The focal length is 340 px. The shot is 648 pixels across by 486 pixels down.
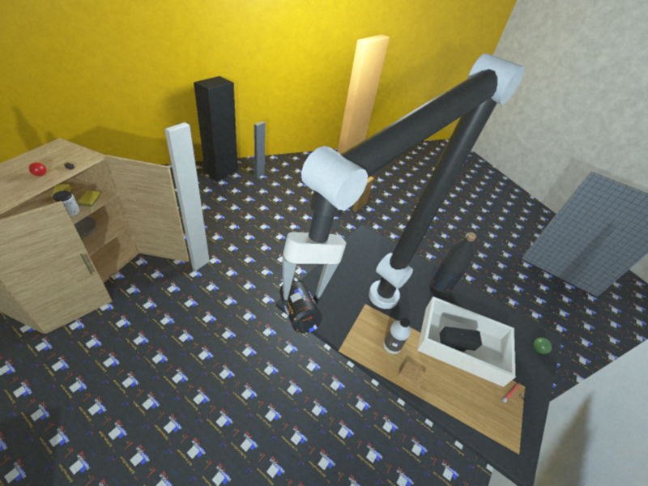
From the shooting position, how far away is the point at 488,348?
1227mm

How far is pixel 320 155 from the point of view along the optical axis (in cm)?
64.4

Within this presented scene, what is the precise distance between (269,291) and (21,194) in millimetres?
1361

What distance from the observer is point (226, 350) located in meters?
1.93

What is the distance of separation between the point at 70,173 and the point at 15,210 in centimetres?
42.7

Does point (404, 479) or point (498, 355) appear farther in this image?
point (404, 479)

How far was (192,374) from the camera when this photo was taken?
1.80 meters

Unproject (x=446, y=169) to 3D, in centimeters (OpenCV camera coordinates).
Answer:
(34.8, -20.8, 95.2)

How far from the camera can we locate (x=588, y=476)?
1.04 m

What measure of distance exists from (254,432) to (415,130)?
1.59m

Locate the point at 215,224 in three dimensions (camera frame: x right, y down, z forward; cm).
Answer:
(-85.4, -14.4, 265.4)

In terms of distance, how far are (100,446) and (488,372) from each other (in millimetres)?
1684

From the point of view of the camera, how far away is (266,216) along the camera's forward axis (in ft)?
9.20

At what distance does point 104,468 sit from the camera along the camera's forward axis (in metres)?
1.47

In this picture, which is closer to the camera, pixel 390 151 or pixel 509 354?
pixel 390 151

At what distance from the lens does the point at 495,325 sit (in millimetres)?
1230

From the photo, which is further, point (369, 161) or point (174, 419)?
point (174, 419)
